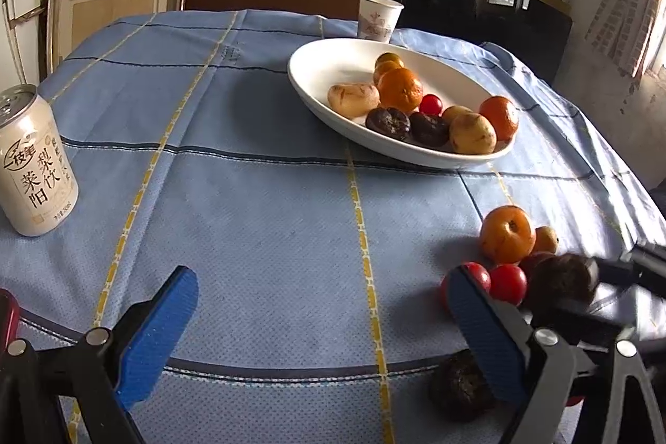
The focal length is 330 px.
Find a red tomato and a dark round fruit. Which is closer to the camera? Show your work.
Red tomato: pixel (509, 285), depth: about 17.2 cm
Dark round fruit: pixel (392, 123), depth: about 27.5 cm
Depths: 17.2 < 27.5
Closer to the camera: red tomato
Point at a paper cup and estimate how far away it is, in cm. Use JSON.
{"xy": [377, 11], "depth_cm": 45.0}
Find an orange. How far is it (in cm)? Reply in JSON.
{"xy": [497, 109], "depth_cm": 27.4}
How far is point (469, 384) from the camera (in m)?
0.128
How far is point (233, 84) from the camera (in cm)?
34.0
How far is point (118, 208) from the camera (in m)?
0.196
